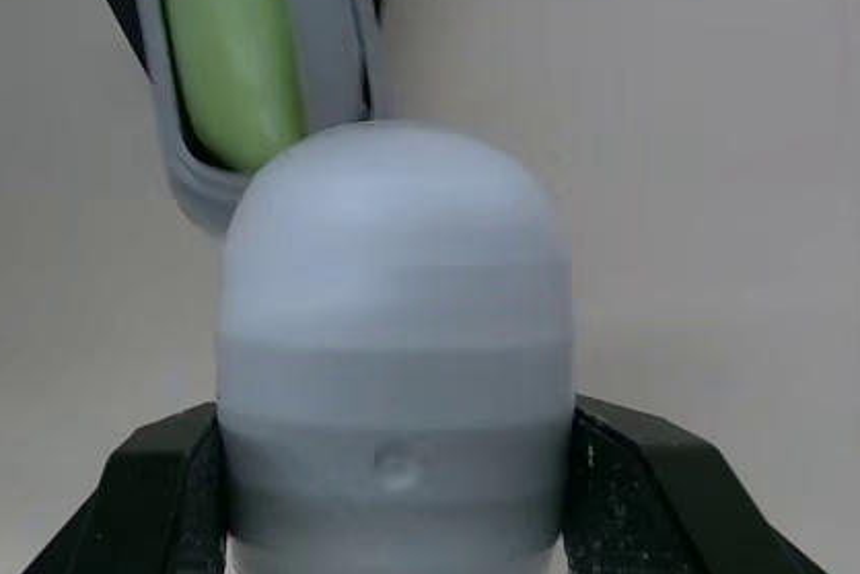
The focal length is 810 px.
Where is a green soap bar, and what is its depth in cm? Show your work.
Pixel: (229, 15)
Endpoints: (171, 45), (288, 25)
Span in the image = √((288 - 171)² + (45 - 25)²) = 119 px
Actual span ≈ 2.0 cm
Depth = focal length × actual span / span in the image = 810 × 2.0 / 119 = 13.6 cm
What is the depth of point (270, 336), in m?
0.085
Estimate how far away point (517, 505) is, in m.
0.087
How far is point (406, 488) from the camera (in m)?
0.083
